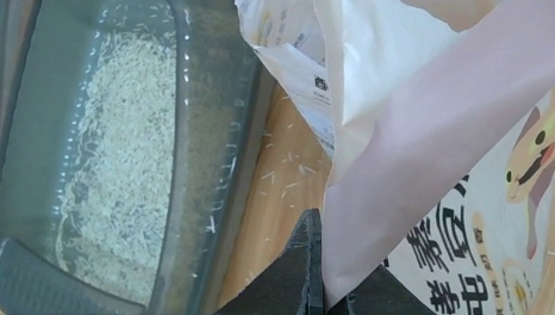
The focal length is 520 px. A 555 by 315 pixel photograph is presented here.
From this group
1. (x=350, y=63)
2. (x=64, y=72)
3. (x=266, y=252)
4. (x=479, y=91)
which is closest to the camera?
(x=479, y=91)

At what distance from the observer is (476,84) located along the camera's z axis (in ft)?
0.30

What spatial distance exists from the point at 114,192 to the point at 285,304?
47.4 cm

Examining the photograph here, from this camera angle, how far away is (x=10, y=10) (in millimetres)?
465

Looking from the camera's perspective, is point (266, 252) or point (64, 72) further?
point (64, 72)

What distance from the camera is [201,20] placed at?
0.36 metres

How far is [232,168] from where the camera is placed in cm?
39.6

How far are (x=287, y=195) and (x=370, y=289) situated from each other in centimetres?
35.1

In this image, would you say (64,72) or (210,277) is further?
(64,72)

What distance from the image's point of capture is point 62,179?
564mm

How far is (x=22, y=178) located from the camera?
0.54 metres

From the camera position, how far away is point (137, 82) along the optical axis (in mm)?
515

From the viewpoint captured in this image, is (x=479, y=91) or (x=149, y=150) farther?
(x=149, y=150)

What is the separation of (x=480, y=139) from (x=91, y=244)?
0.51 m

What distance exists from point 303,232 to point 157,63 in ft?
1.35

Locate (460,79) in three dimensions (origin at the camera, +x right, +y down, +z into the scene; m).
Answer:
(0.034, -0.014, 0.092)

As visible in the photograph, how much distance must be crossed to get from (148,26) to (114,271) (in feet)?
0.80

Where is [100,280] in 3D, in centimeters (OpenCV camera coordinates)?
(-17.6, 12.4, 53.6)

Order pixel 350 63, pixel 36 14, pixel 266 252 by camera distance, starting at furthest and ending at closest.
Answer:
pixel 36 14 → pixel 266 252 → pixel 350 63

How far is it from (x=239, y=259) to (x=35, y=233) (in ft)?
0.77

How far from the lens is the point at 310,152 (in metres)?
0.43

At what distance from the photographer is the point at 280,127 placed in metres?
0.45

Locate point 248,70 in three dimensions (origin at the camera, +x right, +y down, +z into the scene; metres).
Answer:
(-0.020, -0.064, 0.385)
